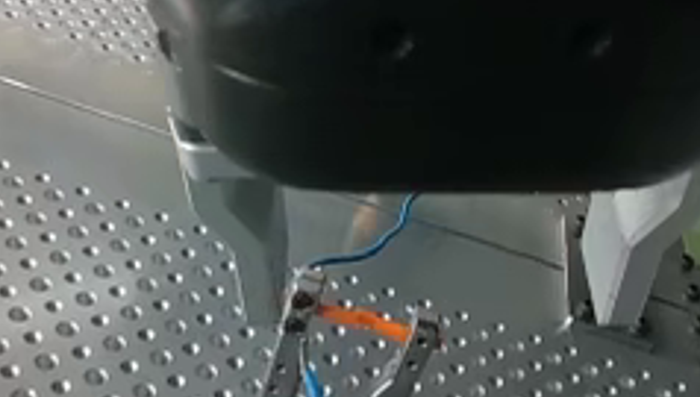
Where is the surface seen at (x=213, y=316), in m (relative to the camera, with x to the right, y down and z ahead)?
(-0.062, 0.053, 0.402)

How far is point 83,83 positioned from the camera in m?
0.522

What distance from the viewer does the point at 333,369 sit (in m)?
0.397

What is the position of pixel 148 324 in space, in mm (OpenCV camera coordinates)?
(-87, 55, 387)

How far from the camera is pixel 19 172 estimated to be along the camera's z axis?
1.460 ft

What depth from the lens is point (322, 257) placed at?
45.7 cm

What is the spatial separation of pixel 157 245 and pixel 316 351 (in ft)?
0.309

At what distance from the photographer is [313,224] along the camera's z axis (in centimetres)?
47.8

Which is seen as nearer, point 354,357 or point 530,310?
point 354,357

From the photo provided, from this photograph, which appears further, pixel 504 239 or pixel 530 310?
pixel 504 239

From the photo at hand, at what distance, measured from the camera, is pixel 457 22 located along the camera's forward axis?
0.075 metres

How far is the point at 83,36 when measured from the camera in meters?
0.563

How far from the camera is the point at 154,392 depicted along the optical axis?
0.361 meters

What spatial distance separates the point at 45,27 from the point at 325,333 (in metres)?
0.282

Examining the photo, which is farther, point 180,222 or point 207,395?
point 180,222

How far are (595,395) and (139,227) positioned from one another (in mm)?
238

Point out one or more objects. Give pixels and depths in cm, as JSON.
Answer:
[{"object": "clip", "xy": [283, 374], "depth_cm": 19.5}]

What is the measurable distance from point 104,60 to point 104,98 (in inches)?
1.67
